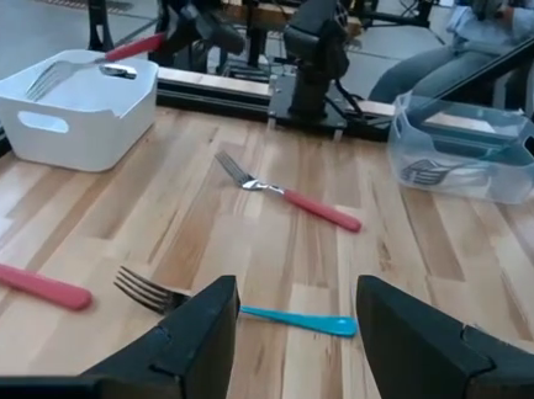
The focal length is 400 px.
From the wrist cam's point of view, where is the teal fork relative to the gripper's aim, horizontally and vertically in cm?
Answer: 10 centimeters to the left, then 11 centimeters down
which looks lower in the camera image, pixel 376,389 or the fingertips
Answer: pixel 376,389
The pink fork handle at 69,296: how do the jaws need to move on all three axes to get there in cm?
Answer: 17 centimeters to the left, then 11 centimeters down, then 18 centimeters forward
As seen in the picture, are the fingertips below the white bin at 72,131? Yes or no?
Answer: yes
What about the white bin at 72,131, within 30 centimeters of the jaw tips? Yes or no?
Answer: no
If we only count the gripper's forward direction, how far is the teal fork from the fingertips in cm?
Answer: 19 centimeters
